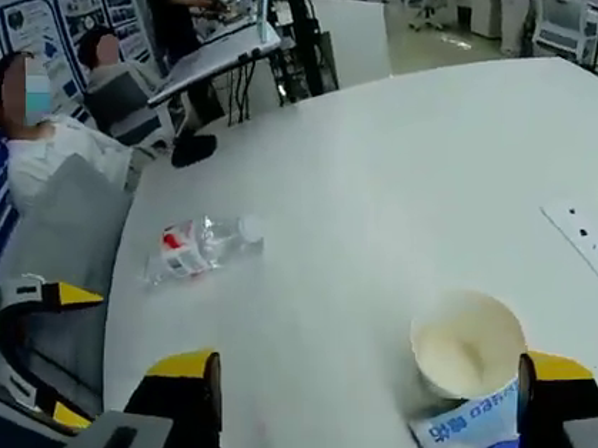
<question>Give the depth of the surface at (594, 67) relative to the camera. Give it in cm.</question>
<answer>Estimated at 167.6 cm.</answer>
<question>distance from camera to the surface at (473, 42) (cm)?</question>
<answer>288.3 cm from the camera.</answer>
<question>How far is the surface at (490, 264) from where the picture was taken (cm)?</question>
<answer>Approximately 24.8 cm.</answer>
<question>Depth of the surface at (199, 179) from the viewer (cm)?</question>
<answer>49.8 cm, roughly.</answer>
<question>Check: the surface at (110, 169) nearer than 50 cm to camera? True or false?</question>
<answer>False.</answer>
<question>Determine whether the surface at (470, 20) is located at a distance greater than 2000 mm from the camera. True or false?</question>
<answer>True.</answer>
